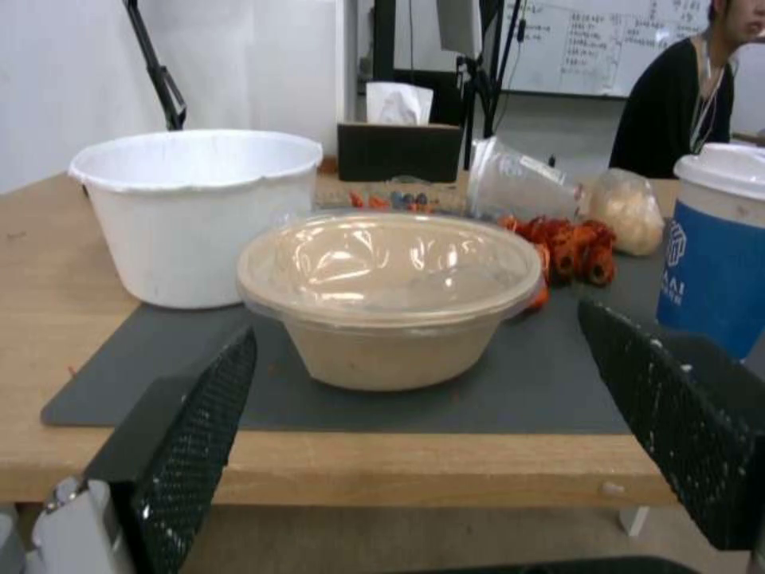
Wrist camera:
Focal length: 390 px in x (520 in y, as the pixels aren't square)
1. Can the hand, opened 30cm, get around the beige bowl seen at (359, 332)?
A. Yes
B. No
A
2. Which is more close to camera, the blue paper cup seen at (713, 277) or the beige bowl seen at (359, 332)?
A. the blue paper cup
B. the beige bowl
B
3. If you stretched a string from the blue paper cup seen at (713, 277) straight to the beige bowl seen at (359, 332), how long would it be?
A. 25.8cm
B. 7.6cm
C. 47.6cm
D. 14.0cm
A
